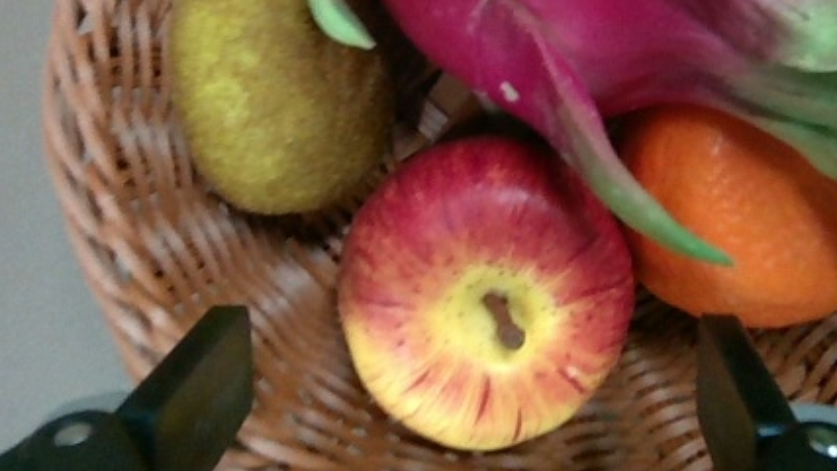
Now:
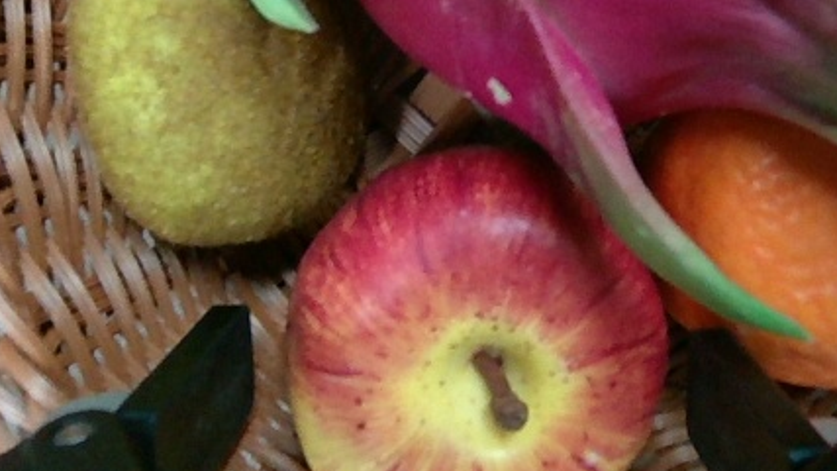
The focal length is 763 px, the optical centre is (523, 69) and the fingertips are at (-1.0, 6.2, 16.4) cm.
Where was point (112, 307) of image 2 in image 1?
[203, 261]
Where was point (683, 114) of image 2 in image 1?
[648, 107]
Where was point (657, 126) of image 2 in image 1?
[629, 117]
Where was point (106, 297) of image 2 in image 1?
[199, 253]
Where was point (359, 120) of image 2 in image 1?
[391, 114]
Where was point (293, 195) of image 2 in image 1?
[342, 173]
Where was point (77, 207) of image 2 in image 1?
[174, 183]
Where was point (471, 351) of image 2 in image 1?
[482, 291]
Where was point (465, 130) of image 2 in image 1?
[474, 121]
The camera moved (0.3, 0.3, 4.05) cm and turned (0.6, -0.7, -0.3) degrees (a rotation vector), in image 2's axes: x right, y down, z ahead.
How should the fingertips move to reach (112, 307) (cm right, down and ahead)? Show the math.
In image 1: (203, 261)
Lens distortion: small
With the camera's turn undone = (203, 261) rotated by (-0.6, 0.7, 0.3) degrees = (212, 267)
Parallax in x = 212 − 112 = 100 px
Pixels from centre = 212 − 523 = -311 px
Depth = (focal length × move right − pixels from centre × move ahead) / parallax = (763 × 0.3 − (-311) × 4.05) / 100 = (228.9 − (-1259.55)) / 100 = 1488.45 / 100 = 14.9 cm
Right of the camera = (x − centre x) × depth / focal length = (112 − 523) × 14.9 / 763 = -8.0 cm
Down from the camera = (y − centre y) × depth / focal length = (307 − 69) × 14.9 / 763 = 4.6 cm
Offset = (right, down, depth) − fingertips = (-8.0, 4.6, 14.9) − (-1.0, 6.2, 16.4) = (-7.0, -1.6, -1.5) cm
If I closed now, would that point be between the fingertips? no
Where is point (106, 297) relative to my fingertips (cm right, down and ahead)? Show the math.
In image 1: (199, 253)
Lens distortion: small
With the camera's turn undone = (199, 253) rotated by (-0.6, 0.7, 0.3) degrees = (208, 259)
Parallax in x = 208 − 106 = 102 px
Pixels from centre = 208 − 523 = -315 px
Depth = (focal length × move right − pixels from centre × move ahead) / parallax = (763 × 0.3 − (-315) × 4.05) / 102 = (228.9 − (-1275.75)) / 102 = 1504.65 / 102 = 14.8 cm
Right of the camera = (x − centre x) × depth / focal length = (106 − 523) × 14.8 / 763 = -8.1 cm
Down from the camera = (y − centre y) × depth / focal length = (297 − 69) × 14.8 / 763 = 4.4 cm
Offset = (right, down, depth) − fingertips = (-8.1, 4.4, 14.8) − (-1.0, 6.2, 16.4) = (-7.1, -1.8, -1.6) cm
If I closed now, would that point be between the fingertips? no
